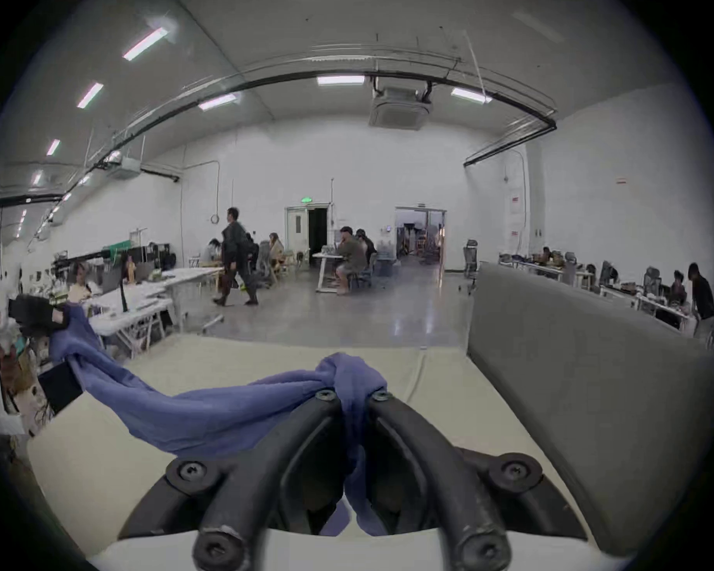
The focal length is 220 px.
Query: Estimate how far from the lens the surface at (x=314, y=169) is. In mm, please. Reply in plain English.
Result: From the lens, the surface at (x=314, y=169) is about 6252 mm away.
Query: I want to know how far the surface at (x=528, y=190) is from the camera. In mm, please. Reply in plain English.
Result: The z-distance from the camera to the surface at (x=528, y=190) is 5193 mm.
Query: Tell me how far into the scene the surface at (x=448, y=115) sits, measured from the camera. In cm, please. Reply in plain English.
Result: Relative to the camera, the surface at (x=448, y=115) sits at a depth of 531.3 cm.
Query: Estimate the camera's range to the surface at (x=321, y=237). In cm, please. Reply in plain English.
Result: The depth of the surface at (x=321, y=237) is 685.9 cm.
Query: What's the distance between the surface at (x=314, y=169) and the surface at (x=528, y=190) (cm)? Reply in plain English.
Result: The segment joining the surface at (x=314, y=169) and the surface at (x=528, y=190) has a length of 689.2 cm.
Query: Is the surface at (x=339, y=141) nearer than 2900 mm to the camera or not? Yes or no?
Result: No
